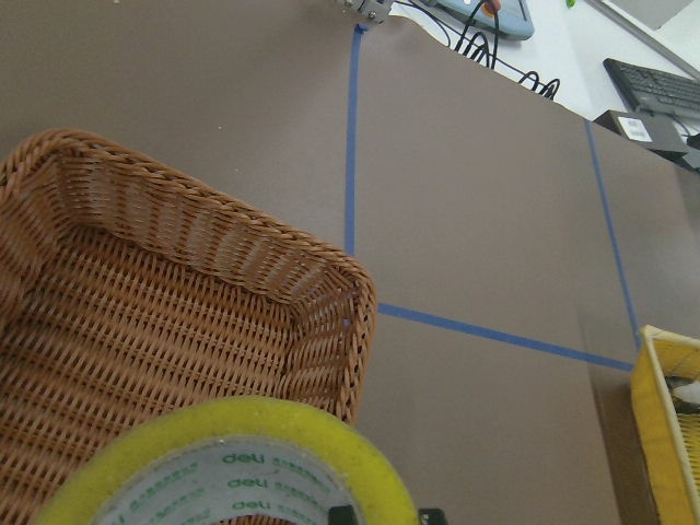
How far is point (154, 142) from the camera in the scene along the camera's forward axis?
1.359 feet

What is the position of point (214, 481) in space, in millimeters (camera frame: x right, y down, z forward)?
(-43, 69, 160)

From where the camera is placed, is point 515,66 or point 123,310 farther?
point 515,66

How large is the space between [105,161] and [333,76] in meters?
0.297

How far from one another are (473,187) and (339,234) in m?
0.201

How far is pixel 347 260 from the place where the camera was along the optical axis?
14.59 inches

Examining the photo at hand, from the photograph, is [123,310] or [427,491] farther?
[427,491]

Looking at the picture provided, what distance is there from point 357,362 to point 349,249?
145mm

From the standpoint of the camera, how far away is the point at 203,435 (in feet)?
0.486

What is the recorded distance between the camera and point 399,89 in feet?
1.941

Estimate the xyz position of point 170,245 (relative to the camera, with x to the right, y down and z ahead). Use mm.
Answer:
(-129, -14, 363)

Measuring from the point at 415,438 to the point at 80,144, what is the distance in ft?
1.070

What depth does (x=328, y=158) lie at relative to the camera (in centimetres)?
49.7

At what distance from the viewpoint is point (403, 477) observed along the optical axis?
0.400 metres

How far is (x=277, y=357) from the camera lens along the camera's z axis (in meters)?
0.378

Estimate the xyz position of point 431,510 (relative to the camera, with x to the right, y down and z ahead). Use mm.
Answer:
(23, 70, 145)

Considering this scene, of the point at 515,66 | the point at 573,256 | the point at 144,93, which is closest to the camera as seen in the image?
the point at 144,93

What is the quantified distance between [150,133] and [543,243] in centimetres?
44.4

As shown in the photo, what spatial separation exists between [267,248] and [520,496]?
0.309 meters

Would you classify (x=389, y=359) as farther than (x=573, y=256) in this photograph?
No

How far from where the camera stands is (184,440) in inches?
5.77

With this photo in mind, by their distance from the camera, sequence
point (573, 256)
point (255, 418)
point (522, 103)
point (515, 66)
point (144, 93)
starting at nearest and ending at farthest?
point (255, 418) < point (144, 93) < point (573, 256) < point (522, 103) < point (515, 66)

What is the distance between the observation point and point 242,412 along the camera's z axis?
154 mm
